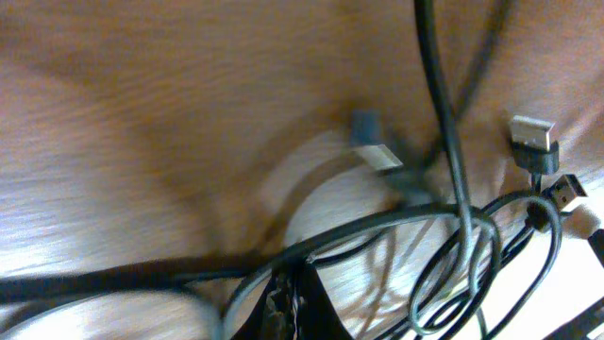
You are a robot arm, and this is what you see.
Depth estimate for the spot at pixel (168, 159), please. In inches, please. 3 inches.
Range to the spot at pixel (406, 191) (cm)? 11 centimeters.
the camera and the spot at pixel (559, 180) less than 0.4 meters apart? Yes.
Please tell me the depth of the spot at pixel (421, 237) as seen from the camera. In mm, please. 130 millimeters.
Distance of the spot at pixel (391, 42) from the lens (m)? 0.08 meters.
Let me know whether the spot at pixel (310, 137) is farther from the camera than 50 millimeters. Yes.
